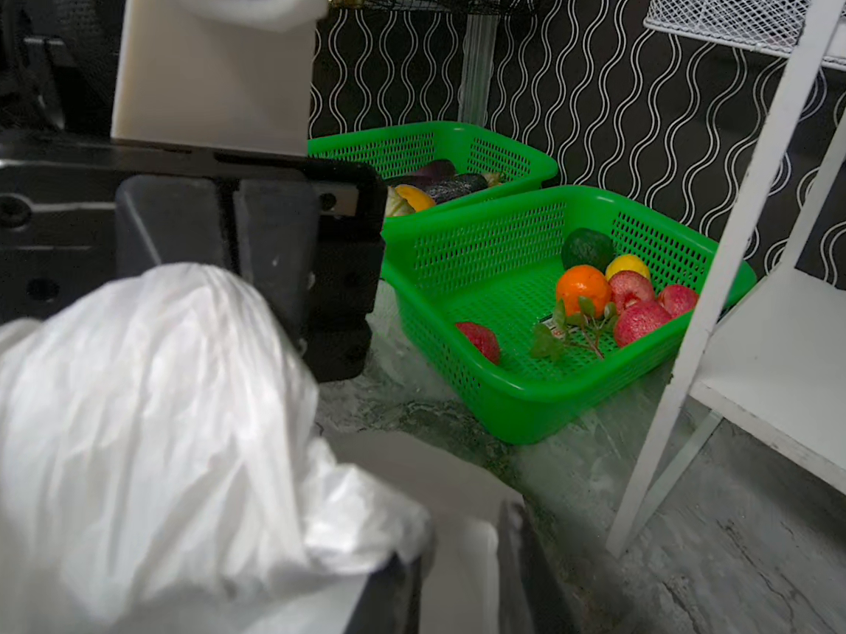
Input: relative position of the white plastic bag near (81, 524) wrt fingertips in gripper coords
Use a full sentence.
Output: Seen from the gripper's frame, the fingertips reach the white plastic bag by moving 5.2 centimeters to the left, 2.5 centimeters up and 1.6 centimeters back.
